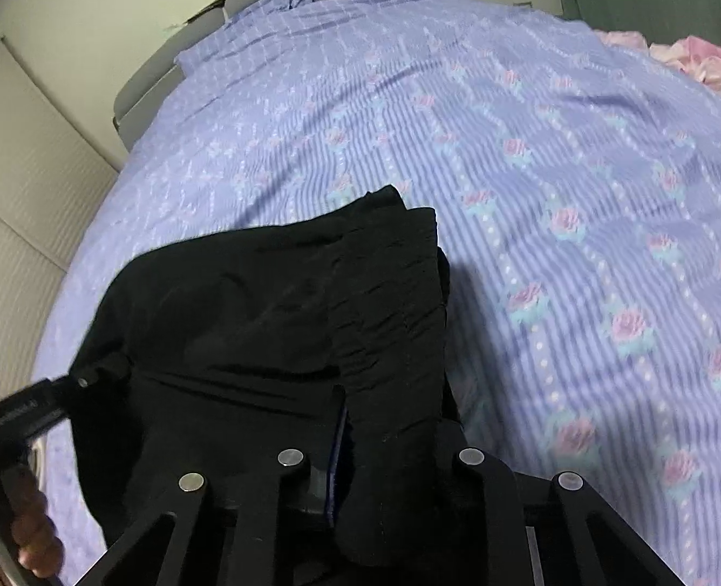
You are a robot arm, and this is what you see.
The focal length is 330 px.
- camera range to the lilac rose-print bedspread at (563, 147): 19.4 cm
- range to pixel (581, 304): 14.4 cm
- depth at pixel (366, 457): 9.0 cm
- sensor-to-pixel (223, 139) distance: 48.8 cm
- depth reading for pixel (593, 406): 11.9 cm
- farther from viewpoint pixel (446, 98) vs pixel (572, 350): pixel (446, 98)
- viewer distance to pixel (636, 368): 11.6 cm
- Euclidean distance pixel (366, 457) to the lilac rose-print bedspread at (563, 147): 23.6 cm
